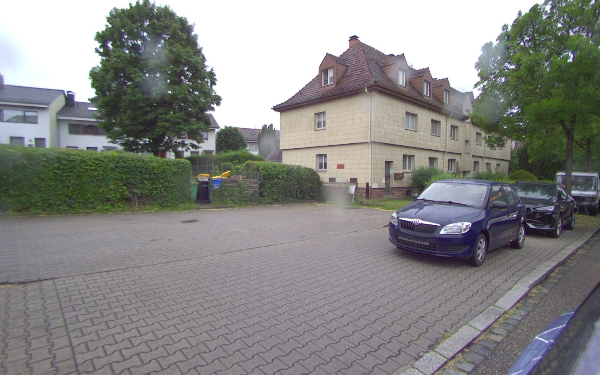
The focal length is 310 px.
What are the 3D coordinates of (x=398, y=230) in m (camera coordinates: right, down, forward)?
(1.88, 0.82, 5.69)

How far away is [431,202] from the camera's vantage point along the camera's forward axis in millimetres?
5966

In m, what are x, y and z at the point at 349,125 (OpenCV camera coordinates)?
(3.17, -3.34, 18.44)

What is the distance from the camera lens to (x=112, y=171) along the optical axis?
36.7 ft

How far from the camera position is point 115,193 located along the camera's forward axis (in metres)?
11.1

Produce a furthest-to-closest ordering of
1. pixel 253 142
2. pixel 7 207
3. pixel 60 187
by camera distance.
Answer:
1. pixel 253 142
2. pixel 60 187
3. pixel 7 207

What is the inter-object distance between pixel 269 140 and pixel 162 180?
26.5 m

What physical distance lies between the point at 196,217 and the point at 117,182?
3601 mm

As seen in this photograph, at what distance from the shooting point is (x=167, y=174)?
12353 millimetres

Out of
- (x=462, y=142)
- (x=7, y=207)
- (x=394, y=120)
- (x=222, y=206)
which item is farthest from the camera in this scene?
(x=462, y=142)

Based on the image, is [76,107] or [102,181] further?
[76,107]

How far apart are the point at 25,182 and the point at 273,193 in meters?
9.67

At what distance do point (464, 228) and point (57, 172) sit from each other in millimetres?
11654

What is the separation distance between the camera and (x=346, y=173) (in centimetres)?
1887

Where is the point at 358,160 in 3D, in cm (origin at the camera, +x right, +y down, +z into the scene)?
(367, -133, 1818)

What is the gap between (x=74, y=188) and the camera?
34.0 ft

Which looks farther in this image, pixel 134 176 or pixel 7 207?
pixel 134 176

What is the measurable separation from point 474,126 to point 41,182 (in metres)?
30.4

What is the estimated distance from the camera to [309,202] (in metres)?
17.6

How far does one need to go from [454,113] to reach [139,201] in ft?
73.1

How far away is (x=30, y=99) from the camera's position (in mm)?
32596

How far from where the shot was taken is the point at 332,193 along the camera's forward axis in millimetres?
17963

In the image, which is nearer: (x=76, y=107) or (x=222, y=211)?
(x=222, y=211)
